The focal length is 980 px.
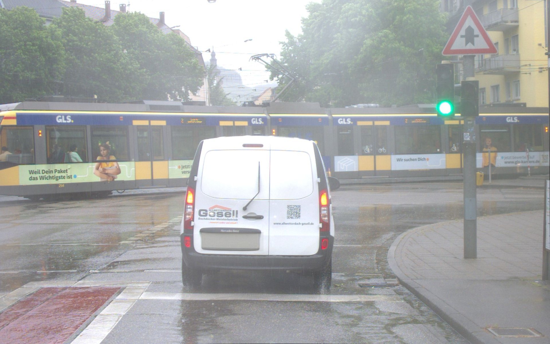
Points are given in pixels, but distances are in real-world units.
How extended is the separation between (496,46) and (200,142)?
5887mm

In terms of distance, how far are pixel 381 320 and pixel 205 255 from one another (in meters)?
2.24

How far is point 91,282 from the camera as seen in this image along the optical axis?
11.8 metres

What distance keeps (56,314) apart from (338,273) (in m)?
3.07

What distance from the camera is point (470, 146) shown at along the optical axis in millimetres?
43787

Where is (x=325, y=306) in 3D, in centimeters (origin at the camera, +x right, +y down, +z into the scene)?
(56, 145, 1037)

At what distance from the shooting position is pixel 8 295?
10590mm

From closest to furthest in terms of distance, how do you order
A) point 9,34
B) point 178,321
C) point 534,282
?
point 178,321, point 534,282, point 9,34

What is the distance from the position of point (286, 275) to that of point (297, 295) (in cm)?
27

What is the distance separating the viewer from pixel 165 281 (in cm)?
1184

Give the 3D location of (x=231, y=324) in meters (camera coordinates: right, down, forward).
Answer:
(-0.45, 1.67, 10.59)

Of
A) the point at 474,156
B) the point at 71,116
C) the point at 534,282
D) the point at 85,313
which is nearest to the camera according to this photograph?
the point at 85,313

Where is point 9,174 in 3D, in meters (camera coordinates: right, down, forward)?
(-8.38, 0.19, 31.24)

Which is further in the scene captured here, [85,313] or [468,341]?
[85,313]

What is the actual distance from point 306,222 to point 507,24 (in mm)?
3520

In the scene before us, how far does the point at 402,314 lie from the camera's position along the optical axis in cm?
991

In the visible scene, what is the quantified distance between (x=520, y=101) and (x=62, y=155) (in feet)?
75.4

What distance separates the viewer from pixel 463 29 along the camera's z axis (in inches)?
576

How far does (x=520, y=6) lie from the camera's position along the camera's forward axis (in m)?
11.7

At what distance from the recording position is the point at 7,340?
8145 millimetres

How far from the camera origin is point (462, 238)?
59.3ft

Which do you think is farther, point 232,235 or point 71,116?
point 71,116

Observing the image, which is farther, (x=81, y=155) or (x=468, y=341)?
(x=81, y=155)
